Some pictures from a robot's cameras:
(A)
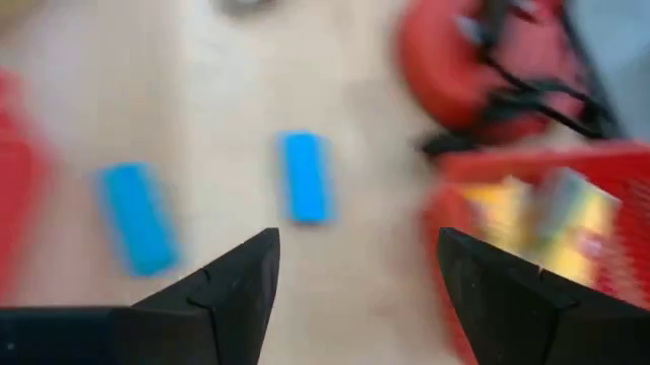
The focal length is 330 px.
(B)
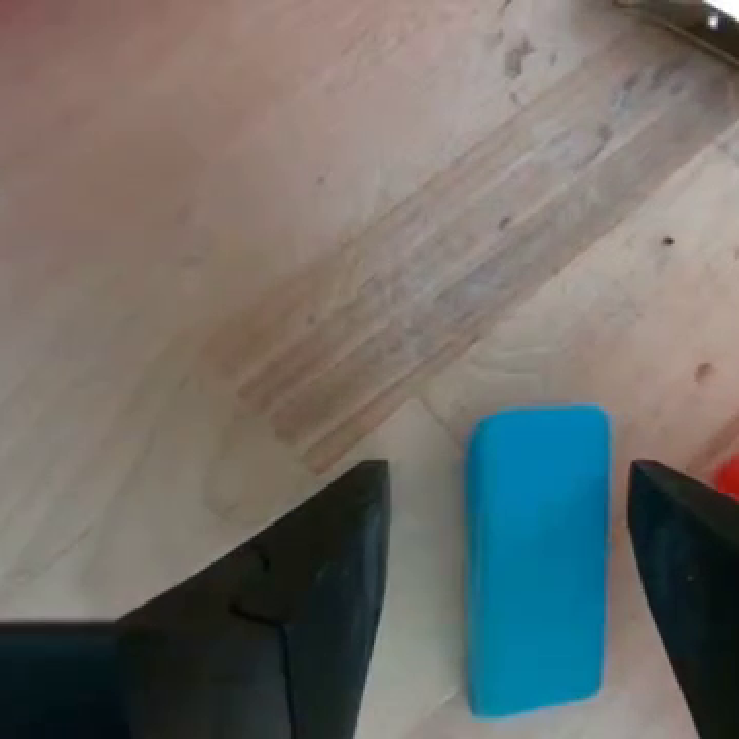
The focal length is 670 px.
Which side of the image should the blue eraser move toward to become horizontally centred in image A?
right
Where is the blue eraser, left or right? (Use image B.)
right
